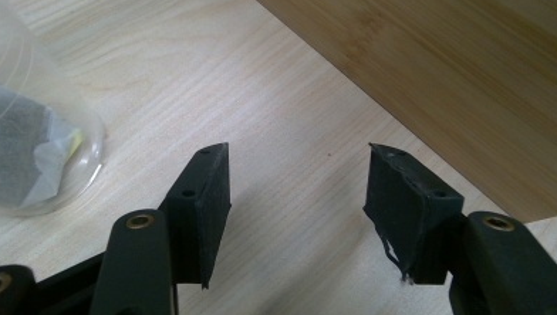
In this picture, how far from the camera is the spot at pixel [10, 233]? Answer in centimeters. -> approximately 10.6 cm
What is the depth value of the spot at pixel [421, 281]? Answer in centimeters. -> approximately 7.7 cm
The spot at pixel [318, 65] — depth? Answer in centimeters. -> approximately 14.0 cm
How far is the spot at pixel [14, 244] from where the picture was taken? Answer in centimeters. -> approximately 10.5 cm
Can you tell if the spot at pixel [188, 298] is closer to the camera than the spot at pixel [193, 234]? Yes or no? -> no
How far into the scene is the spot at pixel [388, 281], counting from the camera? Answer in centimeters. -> approximately 10.5 cm
